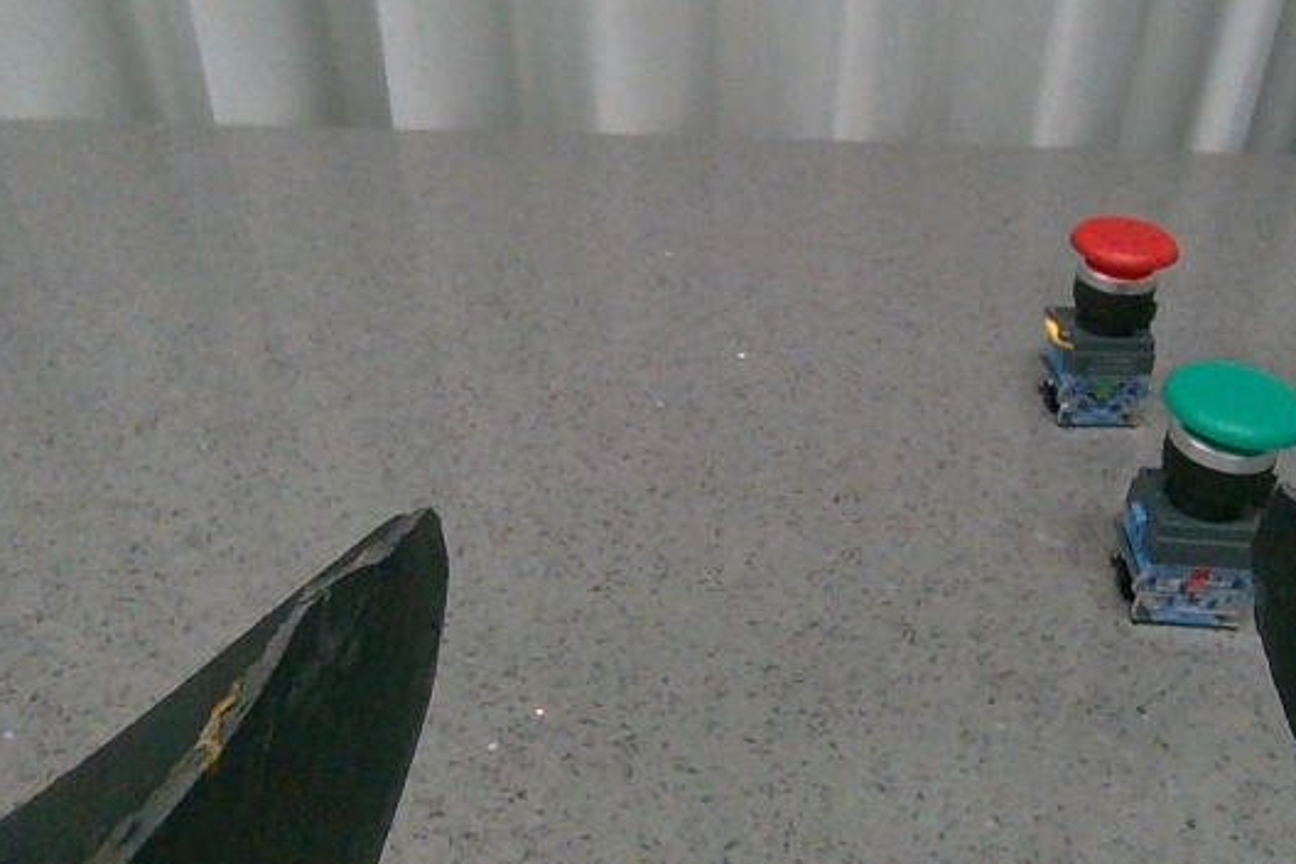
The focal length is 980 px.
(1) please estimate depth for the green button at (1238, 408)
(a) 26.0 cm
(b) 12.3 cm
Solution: a
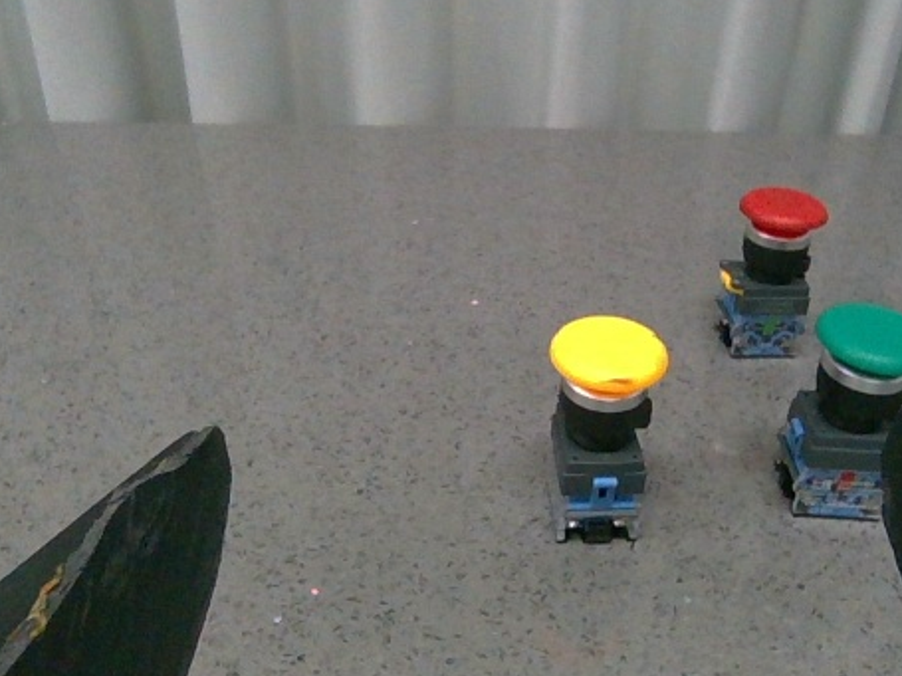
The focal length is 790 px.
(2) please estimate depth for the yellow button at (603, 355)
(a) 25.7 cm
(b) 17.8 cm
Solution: a
